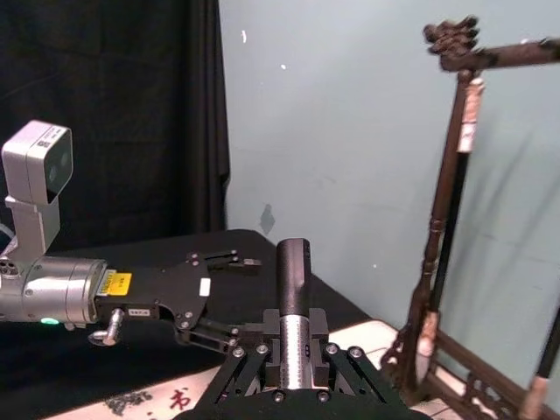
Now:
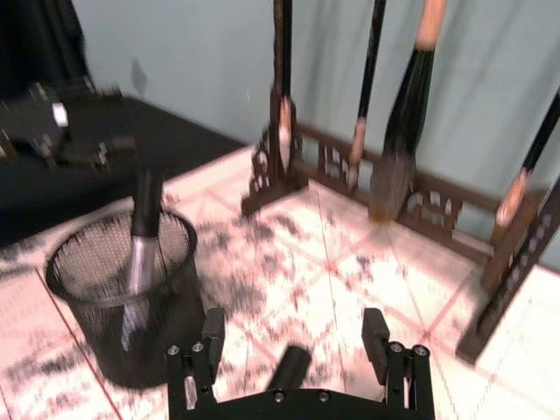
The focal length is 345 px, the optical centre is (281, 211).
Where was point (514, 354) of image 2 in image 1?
out of view
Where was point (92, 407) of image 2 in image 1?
out of view
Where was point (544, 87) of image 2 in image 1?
out of view
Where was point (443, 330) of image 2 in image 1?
out of view
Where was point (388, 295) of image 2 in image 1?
out of view
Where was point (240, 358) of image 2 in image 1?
out of view
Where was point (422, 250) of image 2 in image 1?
out of view
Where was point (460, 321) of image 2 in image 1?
out of view
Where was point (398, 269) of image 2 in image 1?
out of view
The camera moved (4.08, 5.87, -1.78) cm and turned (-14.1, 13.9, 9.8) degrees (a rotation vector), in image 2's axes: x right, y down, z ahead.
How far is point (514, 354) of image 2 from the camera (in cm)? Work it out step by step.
Same point in image 1: out of view, so can't triangulate
Estimated depth ≈ 29.1 cm
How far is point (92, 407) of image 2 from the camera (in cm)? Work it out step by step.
Same point in image 1: out of view, so can't triangulate
Estimated depth ≈ 26.2 cm
